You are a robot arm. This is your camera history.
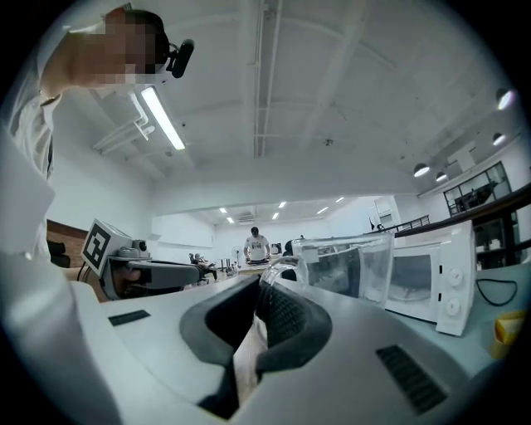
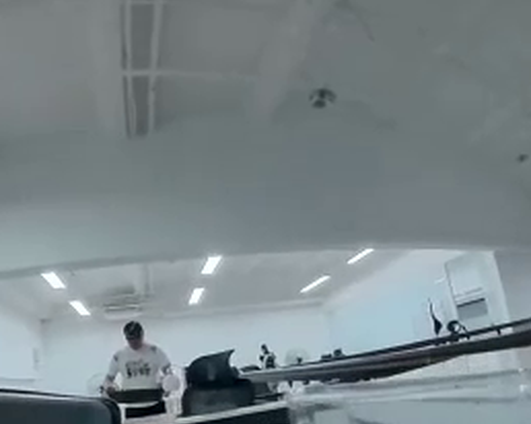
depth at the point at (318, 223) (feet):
11
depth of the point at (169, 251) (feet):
9
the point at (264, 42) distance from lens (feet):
9
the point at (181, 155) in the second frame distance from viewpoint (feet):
10
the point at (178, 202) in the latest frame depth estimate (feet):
9
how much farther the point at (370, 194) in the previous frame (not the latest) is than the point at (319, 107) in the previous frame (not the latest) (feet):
4
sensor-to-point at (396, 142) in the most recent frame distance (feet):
13
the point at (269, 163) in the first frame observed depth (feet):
10
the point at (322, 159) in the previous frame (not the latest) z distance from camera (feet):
11
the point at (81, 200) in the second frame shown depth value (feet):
8
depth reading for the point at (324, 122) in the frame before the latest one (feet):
8
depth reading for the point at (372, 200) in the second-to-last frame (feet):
15
